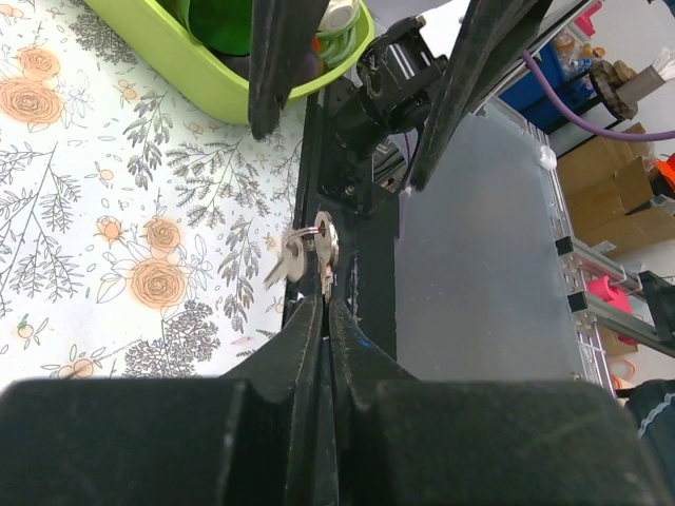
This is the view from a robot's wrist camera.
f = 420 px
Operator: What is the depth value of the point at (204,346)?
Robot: Approximately 31.8 cm
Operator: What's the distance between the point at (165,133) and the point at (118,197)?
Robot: Approximately 8.1 cm
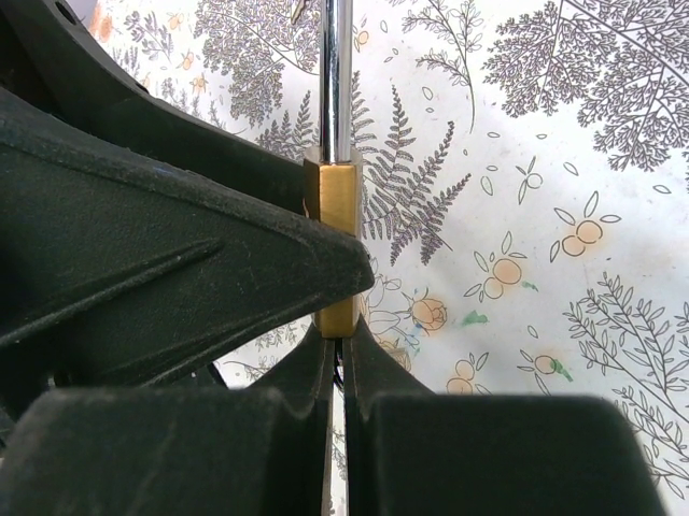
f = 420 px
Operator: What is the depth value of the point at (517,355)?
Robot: Approximately 18.7 cm
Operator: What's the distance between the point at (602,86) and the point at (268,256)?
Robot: Approximately 15.9 cm
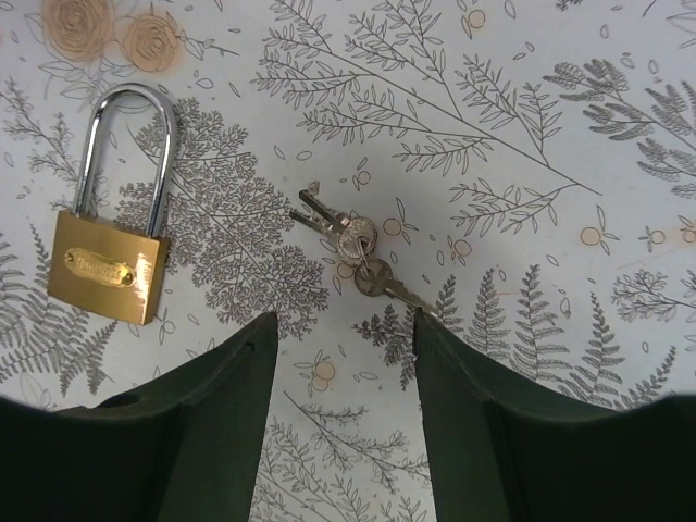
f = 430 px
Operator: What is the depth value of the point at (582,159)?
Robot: Approximately 18.5 cm
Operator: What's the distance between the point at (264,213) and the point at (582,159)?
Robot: Approximately 14.6 cm
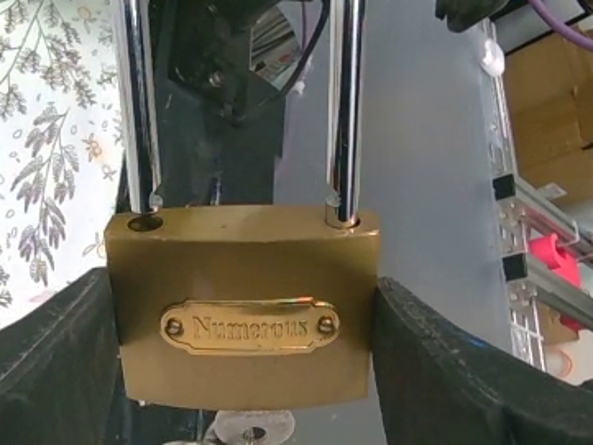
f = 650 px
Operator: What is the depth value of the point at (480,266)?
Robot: Approximately 72.9 cm
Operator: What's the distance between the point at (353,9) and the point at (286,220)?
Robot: Approximately 4.5 cm
